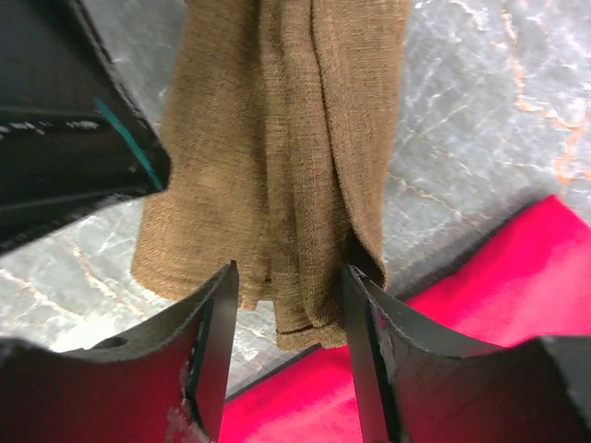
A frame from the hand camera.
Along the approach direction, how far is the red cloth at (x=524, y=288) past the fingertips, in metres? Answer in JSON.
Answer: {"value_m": 0.007}
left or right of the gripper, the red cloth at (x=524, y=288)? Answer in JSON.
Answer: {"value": "right"}
